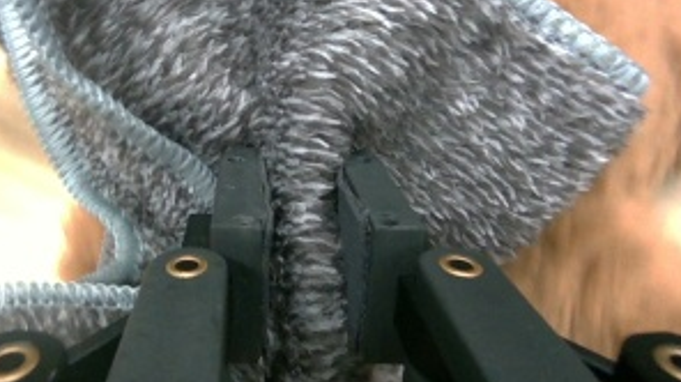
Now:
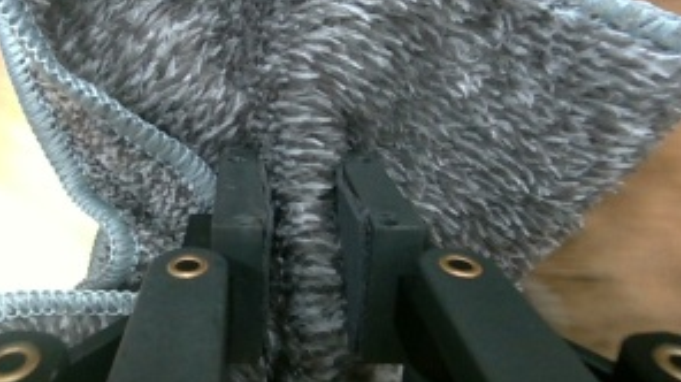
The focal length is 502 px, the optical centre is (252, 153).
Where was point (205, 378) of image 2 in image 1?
on the gripper
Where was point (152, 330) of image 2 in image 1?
on the gripper
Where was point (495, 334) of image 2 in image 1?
on the gripper
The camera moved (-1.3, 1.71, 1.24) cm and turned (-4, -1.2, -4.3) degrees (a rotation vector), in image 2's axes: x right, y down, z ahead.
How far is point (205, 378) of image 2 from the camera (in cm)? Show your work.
Same point in image 1: it moves with the camera, so can't triangulate
Depth by eye: about 5.2 cm
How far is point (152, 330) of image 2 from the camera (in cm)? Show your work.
Same point in image 1: it moves with the camera, so can't triangulate
Depth by eye: about 5.9 cm
